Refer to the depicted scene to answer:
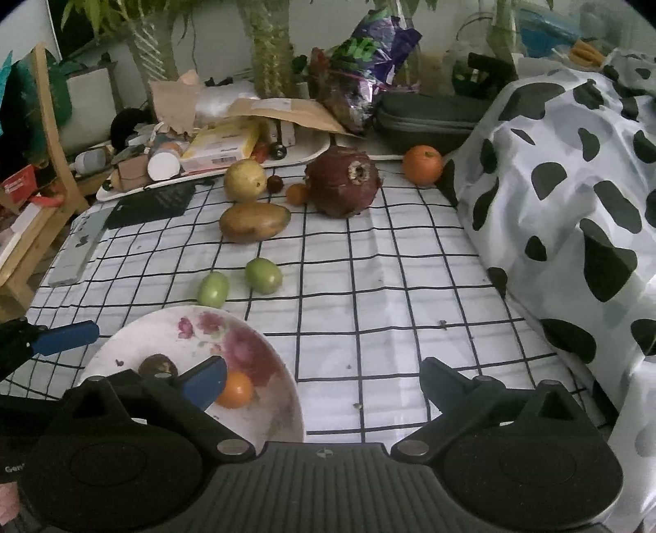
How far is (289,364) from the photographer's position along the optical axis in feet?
0.732

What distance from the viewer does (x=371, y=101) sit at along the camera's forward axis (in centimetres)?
38.2

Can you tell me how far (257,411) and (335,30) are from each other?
0.973 meters

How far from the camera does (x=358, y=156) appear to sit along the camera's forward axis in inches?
11.20

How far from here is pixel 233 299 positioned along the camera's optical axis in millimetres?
269

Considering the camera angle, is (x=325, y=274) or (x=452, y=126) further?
(x=452, y=126)

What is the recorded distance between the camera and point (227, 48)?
0.745 m

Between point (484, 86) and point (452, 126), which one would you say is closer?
point (452, 126)

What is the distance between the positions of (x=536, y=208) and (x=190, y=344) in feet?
1.106

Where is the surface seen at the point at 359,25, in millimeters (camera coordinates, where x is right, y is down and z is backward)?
(50, -380, -327)

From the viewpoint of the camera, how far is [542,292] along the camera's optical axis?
0.215 metres

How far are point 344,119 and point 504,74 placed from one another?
0.283 metres

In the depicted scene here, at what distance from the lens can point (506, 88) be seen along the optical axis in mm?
261

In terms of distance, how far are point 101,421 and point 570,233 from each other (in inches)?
12.32

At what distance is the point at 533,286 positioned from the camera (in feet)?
0.739

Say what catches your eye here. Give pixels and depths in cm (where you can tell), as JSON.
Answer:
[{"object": "mango", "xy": [254, 221], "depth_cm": 29.1}, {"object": "dark brown round fruit", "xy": [158, 365]}, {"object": "black case", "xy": [430, 119], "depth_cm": 32.6}, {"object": "tiny orange fruit", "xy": [297, 193], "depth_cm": 33.7}, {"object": "small orange fruit", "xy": [233, 390], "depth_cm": 18.6}, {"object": "dark red pomegranate", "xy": [342, 182], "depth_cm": 28.3}]

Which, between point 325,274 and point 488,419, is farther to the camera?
point 325,274

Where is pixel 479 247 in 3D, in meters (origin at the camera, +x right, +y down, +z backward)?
(0.151, -0.037, -0.272)
